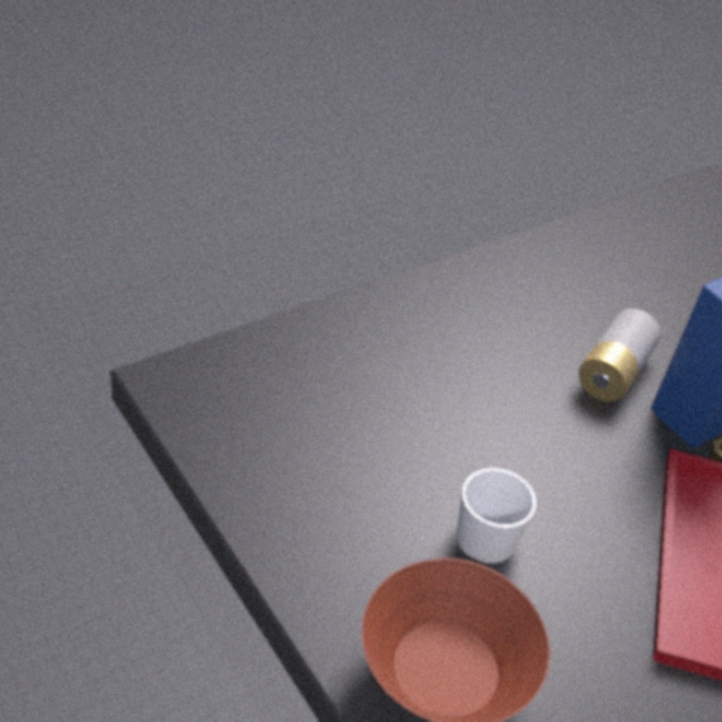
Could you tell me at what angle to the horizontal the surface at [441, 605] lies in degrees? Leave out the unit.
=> 56
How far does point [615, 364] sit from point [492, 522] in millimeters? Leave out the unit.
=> 140
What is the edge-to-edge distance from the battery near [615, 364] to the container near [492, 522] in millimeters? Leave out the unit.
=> 122
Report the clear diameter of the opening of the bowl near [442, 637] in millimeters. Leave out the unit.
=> 91
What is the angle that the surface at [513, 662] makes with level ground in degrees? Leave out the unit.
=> 56
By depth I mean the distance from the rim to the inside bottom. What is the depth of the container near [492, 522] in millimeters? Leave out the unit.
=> 31
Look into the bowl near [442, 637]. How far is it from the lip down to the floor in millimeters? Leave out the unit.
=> 29
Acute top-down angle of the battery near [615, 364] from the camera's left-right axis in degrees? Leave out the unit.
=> 58
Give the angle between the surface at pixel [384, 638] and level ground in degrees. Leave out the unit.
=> 56
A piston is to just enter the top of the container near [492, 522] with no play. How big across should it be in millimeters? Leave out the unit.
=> 38
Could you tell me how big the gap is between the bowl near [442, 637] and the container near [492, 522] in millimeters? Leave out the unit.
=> 27
